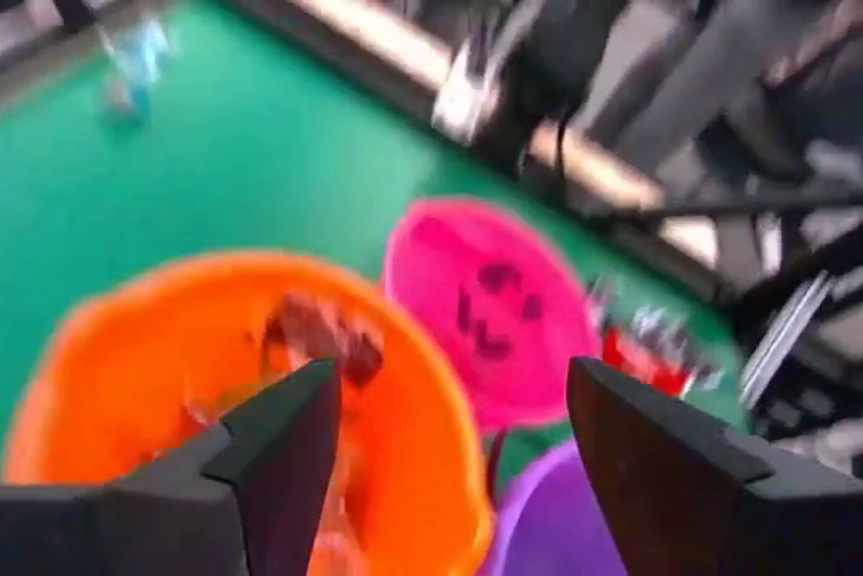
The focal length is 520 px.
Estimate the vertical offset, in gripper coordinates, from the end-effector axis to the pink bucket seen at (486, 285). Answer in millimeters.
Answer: Down: 73 millimeters
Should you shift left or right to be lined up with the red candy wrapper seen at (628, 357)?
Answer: Right
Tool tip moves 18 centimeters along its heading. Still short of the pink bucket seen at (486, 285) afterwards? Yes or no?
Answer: Yes
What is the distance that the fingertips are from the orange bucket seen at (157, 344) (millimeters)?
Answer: About 159 millimeters
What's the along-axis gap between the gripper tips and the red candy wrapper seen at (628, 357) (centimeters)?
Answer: About 34.9 centimeters
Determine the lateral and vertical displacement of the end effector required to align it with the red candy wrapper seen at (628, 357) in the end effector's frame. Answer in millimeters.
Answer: Right: 195 millimeters, down: 172 millimeters
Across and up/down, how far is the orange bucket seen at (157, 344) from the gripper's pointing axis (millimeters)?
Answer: Left: 118 millimeters, down: 39 millimeters
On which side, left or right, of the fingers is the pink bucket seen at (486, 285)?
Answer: Right
